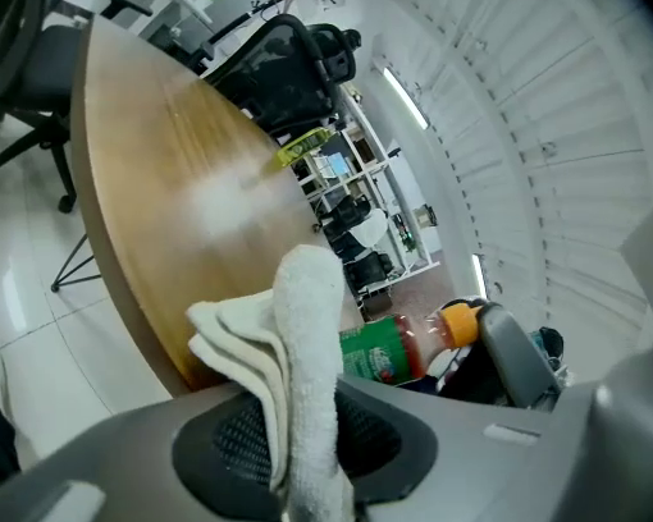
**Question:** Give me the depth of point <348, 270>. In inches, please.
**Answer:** Close to 127.6 in.

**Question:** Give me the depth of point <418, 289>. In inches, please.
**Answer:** Close to 222.2 in.

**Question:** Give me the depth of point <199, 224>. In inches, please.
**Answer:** Close to 5.3 in.

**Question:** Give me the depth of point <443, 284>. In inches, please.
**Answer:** Close to 214.8 in.

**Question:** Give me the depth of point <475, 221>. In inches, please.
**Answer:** Close to 123.2 in.

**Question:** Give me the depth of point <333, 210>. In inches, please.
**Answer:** Close to 102.2 in.

